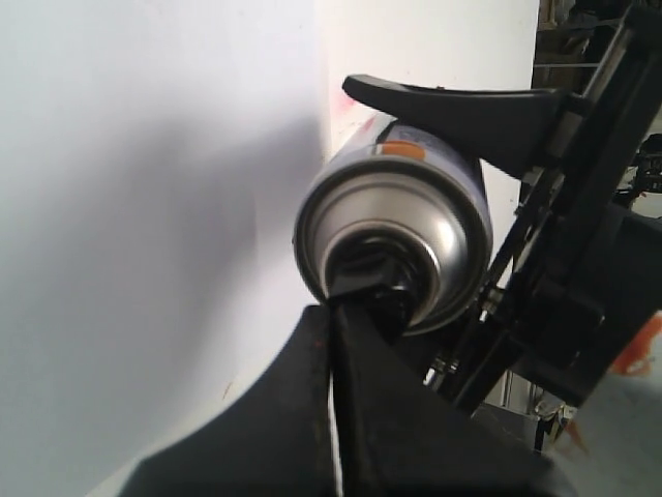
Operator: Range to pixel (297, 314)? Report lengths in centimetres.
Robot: 27.1 cm
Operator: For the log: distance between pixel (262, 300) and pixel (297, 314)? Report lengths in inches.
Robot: 1.3 in
